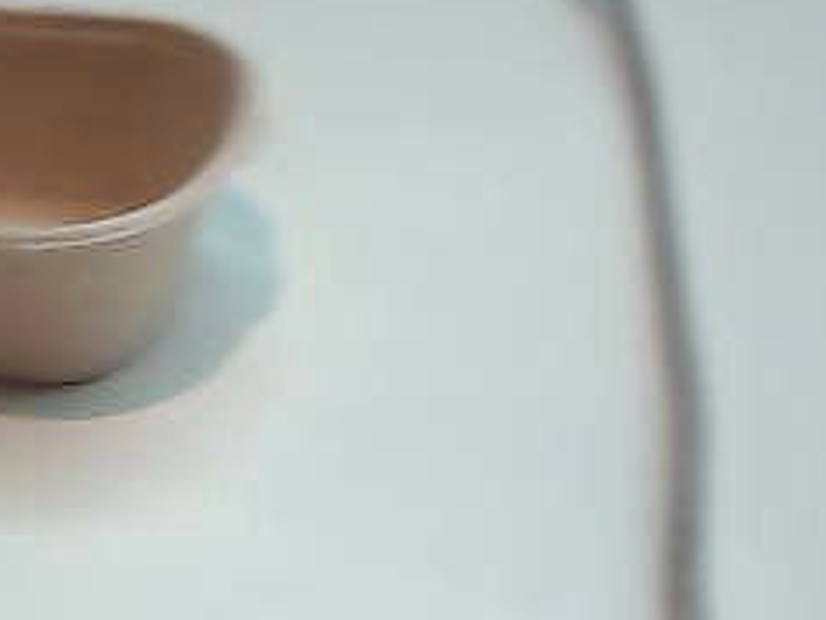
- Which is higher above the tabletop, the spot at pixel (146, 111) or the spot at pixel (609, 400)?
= spot at pixel (146, 111)
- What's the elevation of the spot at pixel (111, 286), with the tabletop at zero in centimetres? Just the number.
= 3.2
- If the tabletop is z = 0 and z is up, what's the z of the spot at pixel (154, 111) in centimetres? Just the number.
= 3.1
